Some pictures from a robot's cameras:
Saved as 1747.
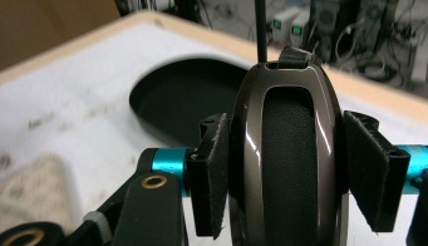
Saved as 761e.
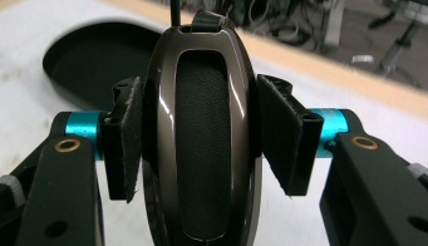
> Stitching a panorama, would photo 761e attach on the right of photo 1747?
yes
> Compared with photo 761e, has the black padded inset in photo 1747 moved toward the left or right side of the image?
right
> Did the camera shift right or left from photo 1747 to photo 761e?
right
